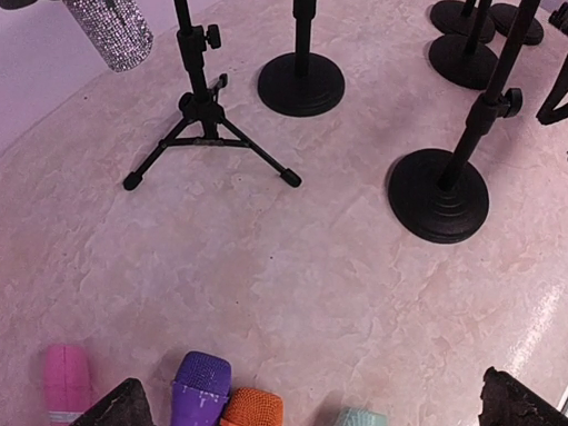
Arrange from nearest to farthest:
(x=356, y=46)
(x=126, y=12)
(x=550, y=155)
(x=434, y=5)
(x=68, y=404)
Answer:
1. (x=126, y=12)
2. (x=68, y=404)
3. (x=550, y=155)
4. (x=356, y=46)
5. (x=434, y=5)

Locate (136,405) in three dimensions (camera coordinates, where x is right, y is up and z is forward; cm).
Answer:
(-4.0, -5.1, 9.1)

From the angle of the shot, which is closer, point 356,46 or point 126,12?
point 126,12

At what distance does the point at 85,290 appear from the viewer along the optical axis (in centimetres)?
36.0

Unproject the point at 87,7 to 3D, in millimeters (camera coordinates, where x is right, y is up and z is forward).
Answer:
(-117, 118, 188)

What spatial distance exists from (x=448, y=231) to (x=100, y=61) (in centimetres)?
51.0

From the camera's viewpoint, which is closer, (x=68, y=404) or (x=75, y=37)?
(x=68, y=404)

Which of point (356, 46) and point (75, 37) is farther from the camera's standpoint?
point (356, 46)

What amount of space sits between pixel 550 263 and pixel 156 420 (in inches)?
16.77

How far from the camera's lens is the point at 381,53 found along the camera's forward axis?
51.5 centimetres

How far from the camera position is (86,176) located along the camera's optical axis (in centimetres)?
42.8

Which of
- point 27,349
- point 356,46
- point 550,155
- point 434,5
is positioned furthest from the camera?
point 434,5

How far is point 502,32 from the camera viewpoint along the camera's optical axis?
55.1cm

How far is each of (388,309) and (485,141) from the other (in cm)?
25.1

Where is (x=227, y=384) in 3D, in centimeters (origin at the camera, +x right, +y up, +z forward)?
(-4.6, -13.4, 28.8)

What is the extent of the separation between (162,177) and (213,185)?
0.200ft

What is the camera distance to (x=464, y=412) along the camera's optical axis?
0.294 metres

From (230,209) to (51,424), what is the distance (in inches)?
10.74

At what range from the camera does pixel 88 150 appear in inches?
17.58

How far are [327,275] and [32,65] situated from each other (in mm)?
450

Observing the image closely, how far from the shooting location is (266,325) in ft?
1.124

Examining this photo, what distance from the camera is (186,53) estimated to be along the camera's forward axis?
31.2cm

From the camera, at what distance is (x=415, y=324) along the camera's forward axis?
1.104 feet
